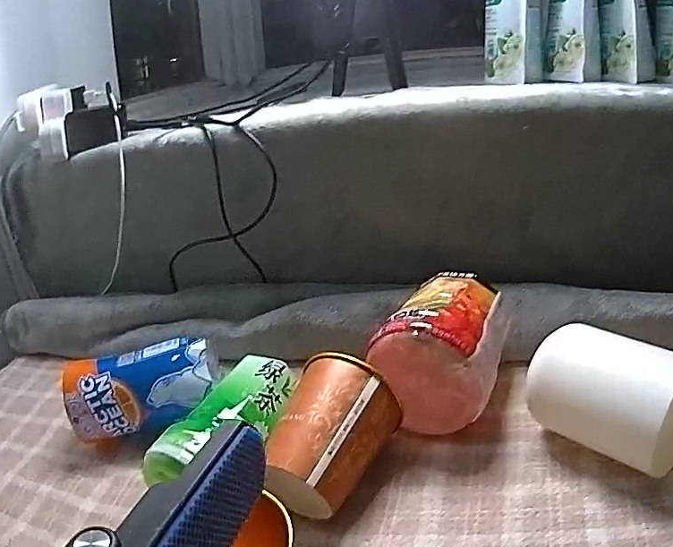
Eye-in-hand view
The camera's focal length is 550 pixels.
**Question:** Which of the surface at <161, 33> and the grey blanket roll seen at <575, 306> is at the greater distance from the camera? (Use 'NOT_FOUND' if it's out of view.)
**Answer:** The surface at <161, 33>

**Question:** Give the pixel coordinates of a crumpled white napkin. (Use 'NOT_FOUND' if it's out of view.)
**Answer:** NOT_FOUND

